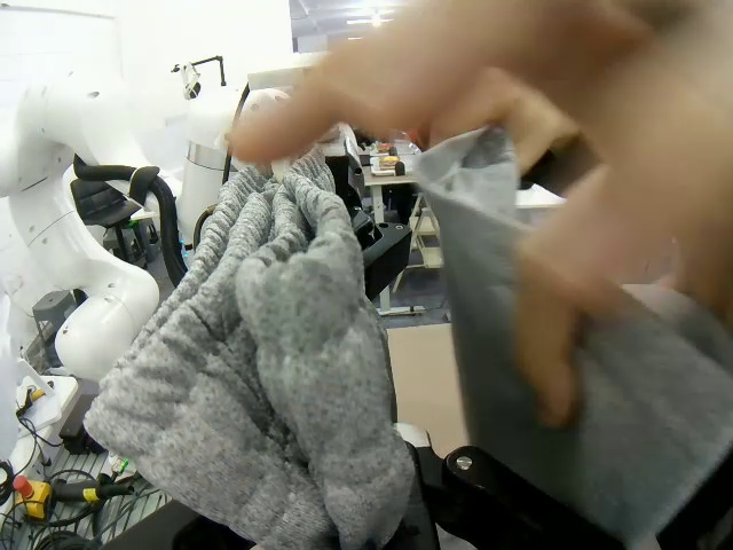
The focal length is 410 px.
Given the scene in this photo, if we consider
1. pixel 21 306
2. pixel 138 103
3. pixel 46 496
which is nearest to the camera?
pixel 46 496

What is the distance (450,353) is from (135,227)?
131.18 inches

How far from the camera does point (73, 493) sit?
0.61m

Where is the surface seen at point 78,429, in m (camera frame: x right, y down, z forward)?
(-0.655, 0.319, 0.744)

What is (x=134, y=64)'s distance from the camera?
2.93m

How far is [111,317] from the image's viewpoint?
1.908ft

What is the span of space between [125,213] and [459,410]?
276.5cm

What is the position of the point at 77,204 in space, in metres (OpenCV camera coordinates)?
(-2.059, -0.597, 2.409)

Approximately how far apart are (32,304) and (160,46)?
2424 millimetres

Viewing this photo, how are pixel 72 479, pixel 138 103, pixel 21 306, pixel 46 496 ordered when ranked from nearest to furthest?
pixel 46 496 → pixel 72 479 → pixel 21 306 → pixel 138 103

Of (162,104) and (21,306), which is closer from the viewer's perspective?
(21,306)

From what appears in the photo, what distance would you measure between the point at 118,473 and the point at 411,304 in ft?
6.90

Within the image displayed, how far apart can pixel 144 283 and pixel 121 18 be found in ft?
12.12

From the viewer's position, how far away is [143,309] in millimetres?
672

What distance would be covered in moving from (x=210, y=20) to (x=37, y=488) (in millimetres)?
3745

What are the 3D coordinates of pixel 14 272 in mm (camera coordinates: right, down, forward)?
(-2408, -111, 2098)

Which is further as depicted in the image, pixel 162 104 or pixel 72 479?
pixel 162 104

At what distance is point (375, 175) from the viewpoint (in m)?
2.12

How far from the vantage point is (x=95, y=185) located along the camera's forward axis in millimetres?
2541

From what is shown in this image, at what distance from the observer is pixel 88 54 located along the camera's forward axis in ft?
8.37

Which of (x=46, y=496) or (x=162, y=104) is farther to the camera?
(x=162, y=104)

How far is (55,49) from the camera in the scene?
7.072 ft

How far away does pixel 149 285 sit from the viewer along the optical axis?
27.21 inches
